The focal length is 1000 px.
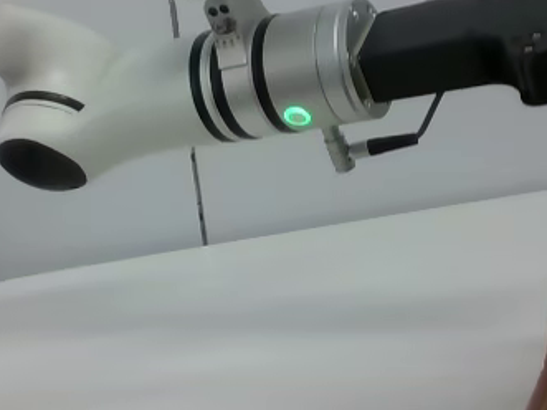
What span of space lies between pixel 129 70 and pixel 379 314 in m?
0.228

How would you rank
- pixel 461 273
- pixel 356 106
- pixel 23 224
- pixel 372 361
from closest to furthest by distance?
1. pixel 356 106
2. pixel 372 361
3. pixel 461 273
4. pixel 23 224

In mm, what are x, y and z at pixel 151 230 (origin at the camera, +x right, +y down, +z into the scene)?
(-103, 22, 841)

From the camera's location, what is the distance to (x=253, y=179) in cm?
84.6

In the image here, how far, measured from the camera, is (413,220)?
0.841 metres

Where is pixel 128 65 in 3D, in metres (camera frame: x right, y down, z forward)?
(-0.080, -0.077, 0.547)

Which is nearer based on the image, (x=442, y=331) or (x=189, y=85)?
(x=189, y=85)

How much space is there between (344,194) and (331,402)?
0.354 m

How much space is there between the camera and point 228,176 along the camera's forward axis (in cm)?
84.2

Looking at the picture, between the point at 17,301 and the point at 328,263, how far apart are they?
0.233m

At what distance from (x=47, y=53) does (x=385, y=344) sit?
0.843 feet

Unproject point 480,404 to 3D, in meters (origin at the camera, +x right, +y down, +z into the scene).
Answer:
(0.103, 0.100, 0.509)

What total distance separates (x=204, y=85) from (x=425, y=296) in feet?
0.783

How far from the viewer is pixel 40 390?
582mm

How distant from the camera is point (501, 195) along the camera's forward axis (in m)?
0.887

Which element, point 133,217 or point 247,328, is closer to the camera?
point 247,328

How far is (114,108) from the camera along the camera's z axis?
21.22 inches

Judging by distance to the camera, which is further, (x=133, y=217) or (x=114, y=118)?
(x=133, y=217)

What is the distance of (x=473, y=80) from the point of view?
45.7cm

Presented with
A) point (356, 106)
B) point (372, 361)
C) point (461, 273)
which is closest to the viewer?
point (356, 106)

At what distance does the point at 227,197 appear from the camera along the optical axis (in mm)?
847

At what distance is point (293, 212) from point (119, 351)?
27.0cm

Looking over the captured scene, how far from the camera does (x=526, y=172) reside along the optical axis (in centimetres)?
88.4
